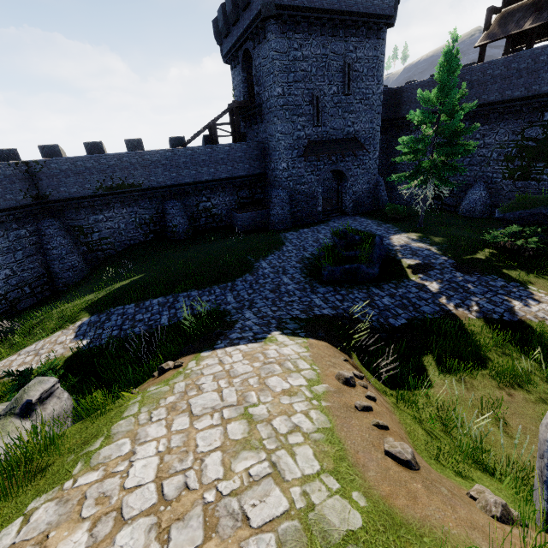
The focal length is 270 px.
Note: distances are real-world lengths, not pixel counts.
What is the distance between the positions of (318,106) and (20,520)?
24350 millimetres

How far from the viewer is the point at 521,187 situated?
19.3m

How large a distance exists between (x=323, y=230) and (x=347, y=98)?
35.4ft

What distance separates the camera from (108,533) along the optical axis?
2.12 metres

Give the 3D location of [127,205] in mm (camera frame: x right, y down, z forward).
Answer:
(-11347, -5326, 21172)

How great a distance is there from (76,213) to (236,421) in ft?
73.7

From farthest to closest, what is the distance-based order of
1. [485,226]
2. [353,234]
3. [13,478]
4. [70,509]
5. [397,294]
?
[485,226], [353,234], [397,294], [13,478], [70,509]

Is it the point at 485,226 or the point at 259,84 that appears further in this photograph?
the point at 259,84

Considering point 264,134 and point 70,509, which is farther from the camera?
point 264,134

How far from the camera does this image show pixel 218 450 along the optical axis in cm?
291

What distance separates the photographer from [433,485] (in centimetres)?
261

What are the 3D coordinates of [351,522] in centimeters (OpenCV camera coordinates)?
(59, 191, 210)

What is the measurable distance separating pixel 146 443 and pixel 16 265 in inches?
851

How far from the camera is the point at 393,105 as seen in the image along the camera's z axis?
26.1 metres

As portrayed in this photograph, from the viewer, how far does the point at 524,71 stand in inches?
683

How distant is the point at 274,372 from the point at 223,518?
255 cm

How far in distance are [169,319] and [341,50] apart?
73.5ft

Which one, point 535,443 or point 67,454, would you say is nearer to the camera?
point 67,454

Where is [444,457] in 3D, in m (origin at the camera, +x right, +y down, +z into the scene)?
(2.68, 2.88, 4.30)

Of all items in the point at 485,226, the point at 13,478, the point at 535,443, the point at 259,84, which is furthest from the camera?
the point at 259,84

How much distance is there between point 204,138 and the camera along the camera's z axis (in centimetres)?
2509

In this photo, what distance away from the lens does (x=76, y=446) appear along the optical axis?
3369 mm

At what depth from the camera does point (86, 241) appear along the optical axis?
20891mm
